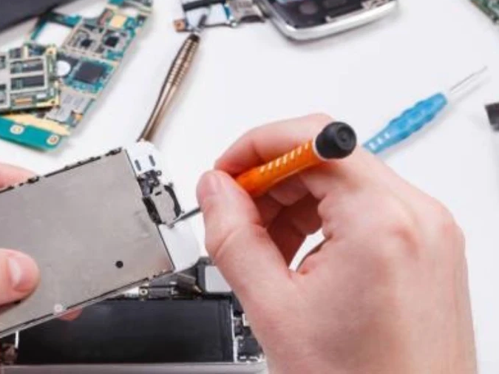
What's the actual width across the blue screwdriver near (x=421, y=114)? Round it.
1 cm

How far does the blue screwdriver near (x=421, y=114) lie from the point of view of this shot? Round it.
65 cm

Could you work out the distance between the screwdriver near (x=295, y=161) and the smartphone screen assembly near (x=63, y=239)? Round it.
11 cm

